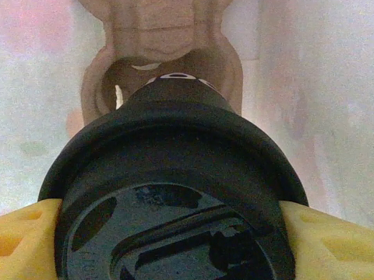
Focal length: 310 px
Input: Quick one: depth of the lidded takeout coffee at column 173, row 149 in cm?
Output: 7.9 centimetres
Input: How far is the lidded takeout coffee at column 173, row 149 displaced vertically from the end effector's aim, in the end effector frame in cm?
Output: 2.8 centimetres up
